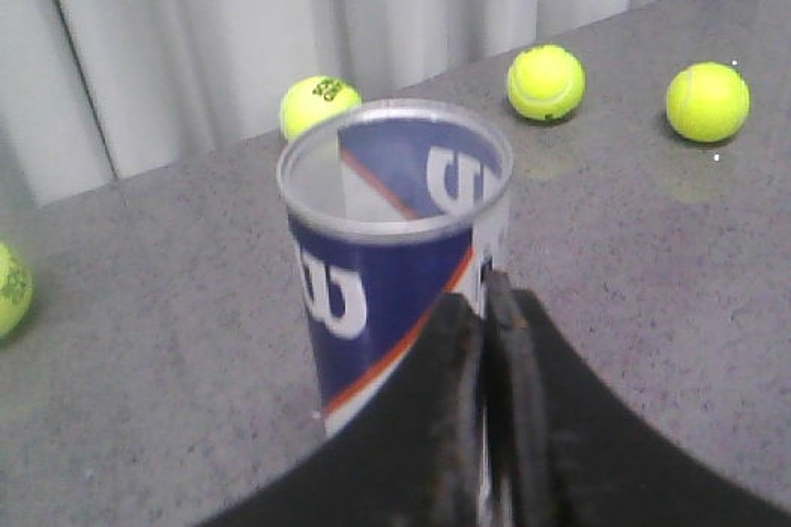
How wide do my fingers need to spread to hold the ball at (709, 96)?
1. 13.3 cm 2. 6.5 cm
2
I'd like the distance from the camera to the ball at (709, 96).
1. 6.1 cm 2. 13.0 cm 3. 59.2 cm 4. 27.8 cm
3
